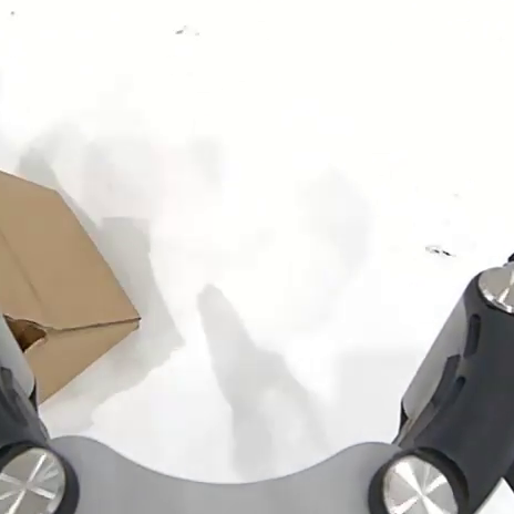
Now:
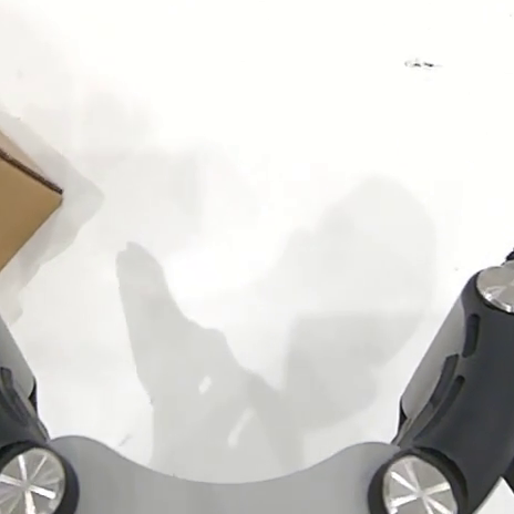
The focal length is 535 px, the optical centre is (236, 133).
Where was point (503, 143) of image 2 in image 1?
hidden
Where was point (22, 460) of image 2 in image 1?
on the gripper
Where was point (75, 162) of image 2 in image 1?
[145, 279]
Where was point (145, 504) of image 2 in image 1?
on the gripper
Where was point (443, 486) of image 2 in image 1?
on the gripper
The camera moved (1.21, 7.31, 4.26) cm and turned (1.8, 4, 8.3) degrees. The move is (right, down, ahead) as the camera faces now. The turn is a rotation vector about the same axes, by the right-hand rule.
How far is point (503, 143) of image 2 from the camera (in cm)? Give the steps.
Match in image 1: hidden, so can't triangulate
Depth by eye ≈ 18.1 cm
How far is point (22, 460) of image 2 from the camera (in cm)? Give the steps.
Match in image 1: it moves with the camera, so can't triangulate
Depth by eye ≈ 5.9 cm
